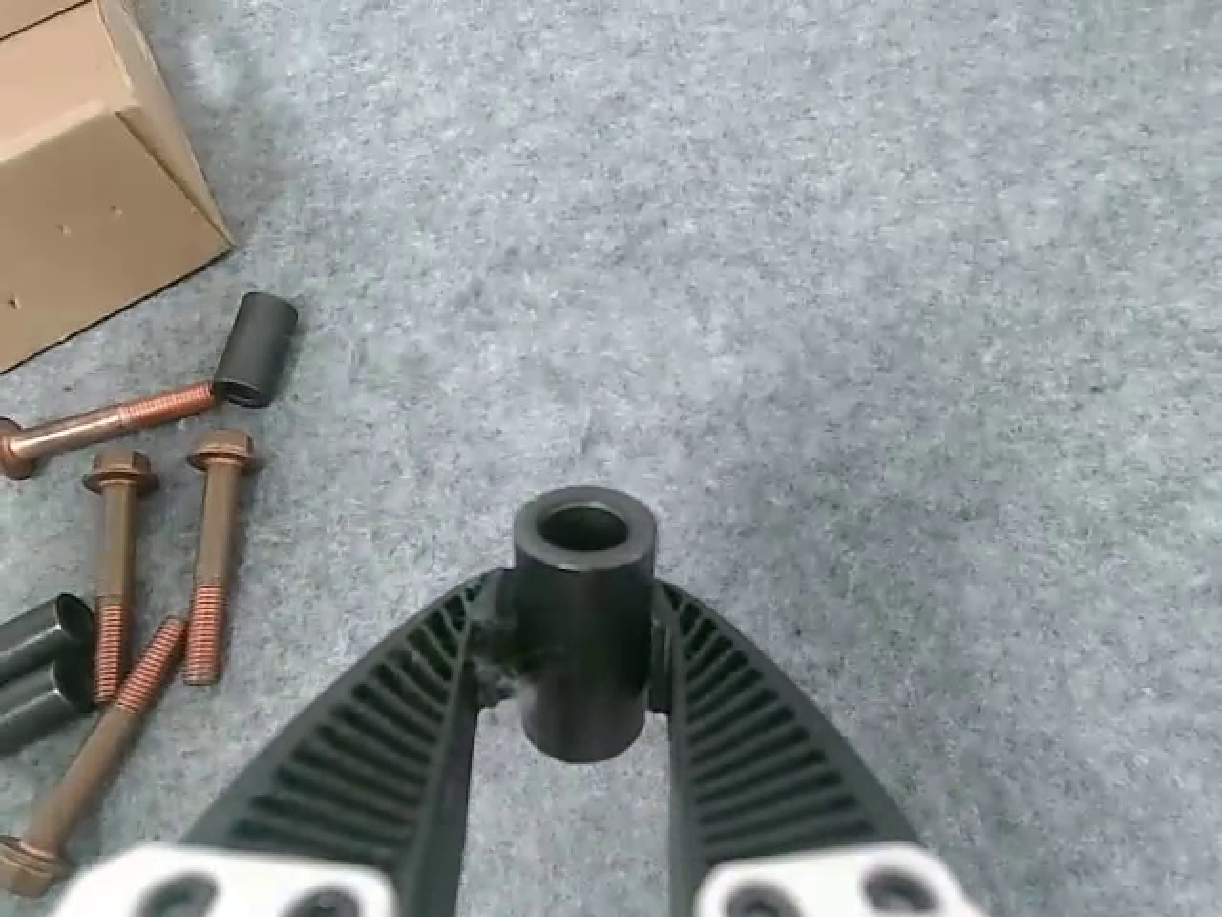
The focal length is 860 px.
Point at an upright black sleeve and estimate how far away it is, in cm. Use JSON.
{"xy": [583, 575], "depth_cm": 10.3}
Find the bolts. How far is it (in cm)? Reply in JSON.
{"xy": [212, 554], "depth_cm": 25.0}
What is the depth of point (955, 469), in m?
0.245
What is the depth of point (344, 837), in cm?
8.0
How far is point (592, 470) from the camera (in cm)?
25.8
